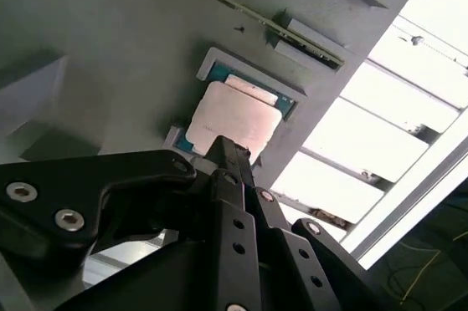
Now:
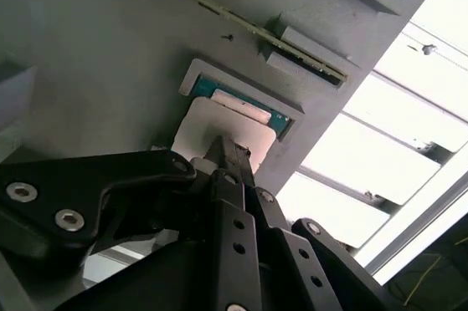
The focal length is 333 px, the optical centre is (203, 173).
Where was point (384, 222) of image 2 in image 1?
[379, 199]
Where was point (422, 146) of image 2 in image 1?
[412, 129]
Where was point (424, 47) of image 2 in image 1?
[413, 38]
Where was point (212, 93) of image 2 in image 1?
[226, 78]
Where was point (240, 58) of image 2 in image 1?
[250, 47]
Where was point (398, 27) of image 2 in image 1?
[388, 19]
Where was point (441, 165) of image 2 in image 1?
[430, 145]
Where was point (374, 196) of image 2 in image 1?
[370, 175]
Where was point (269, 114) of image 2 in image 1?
[275, 97]
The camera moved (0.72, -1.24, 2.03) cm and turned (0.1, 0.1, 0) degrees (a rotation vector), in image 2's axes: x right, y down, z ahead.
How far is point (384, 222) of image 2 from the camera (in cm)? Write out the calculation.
Same point in image 1: (379, 199)
Lens distortion: small
Corrected for the turn = (379, 199) rotated by (-0.1, -0.1, 0) degrees = (378, 200)
Parallax in y = 200 - 222 = -22 px
Pixels from centre = 200 - 173 = 27 px
Depth = (focal length · move down - pixels from centre · move ahead) / parallax = (333 · (-1.24) - 27 · 2.03) / (-22) = (-412.92 - 54.81) / (-22) = -467.73 / (-22) = 21.3 cm
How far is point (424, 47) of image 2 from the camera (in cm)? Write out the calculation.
Same point in image 1: (413, 38)
Lens distortion: small
Corrected for the turn = (413, 38) rotated by (-0.1, -0.1, 0) degrees = (412, 39)
Parallax in x = 412 - 424 = -12 px
Pixels from centre = 412 - 203 = 209 px
Depth = (focal length · move right - pixels from centre · move ahead) / parallax = (333 · 0.72 - 209 · 2.03) / (-12) = (239.76 - 424.27) / (-12) = -184.51 / (-12) = 15.4 cm
